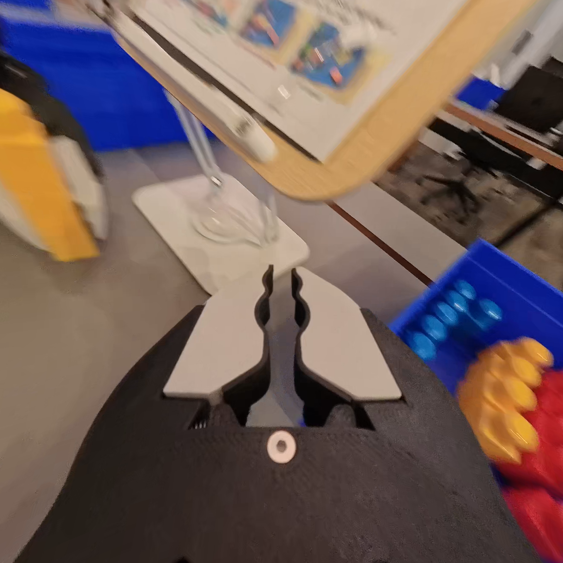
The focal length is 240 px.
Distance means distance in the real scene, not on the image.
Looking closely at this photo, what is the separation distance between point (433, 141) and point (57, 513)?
4.36 m

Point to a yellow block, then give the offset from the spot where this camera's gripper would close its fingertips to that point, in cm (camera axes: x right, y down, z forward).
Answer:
[505,393], offset (21.0, 11.2, 7.7)

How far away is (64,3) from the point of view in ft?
3.75

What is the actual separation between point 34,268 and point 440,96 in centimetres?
37.5

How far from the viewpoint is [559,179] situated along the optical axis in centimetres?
105.1

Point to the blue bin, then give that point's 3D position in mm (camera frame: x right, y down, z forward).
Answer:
(518,274), at (275, -8, 275)

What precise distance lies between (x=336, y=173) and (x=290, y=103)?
2.50 inches

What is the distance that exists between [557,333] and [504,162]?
1356mm

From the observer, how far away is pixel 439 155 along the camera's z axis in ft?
10.60

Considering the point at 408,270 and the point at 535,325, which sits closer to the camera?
the point at 535,325

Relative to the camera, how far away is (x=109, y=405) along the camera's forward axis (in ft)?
0.20

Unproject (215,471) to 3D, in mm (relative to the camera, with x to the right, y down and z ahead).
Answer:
(-13, 37, 47)

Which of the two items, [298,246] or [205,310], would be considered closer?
[205,310]

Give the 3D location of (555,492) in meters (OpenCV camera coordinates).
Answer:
(0.229, 0.176, 0.197)

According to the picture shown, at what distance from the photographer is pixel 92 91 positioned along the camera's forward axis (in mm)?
320

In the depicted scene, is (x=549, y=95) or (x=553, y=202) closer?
(x=549, y=95)

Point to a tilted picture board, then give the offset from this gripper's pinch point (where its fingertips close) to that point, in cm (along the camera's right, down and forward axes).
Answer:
(274, 76), offset (-0.5, -13.8, 2.3)

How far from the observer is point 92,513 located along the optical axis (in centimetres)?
4.1

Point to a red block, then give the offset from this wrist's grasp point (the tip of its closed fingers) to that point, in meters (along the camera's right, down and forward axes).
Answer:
(542, 456), offset (0.227, 0.160, 0.060)

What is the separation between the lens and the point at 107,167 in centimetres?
36.4

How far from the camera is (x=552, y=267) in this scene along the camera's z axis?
7.008 ft
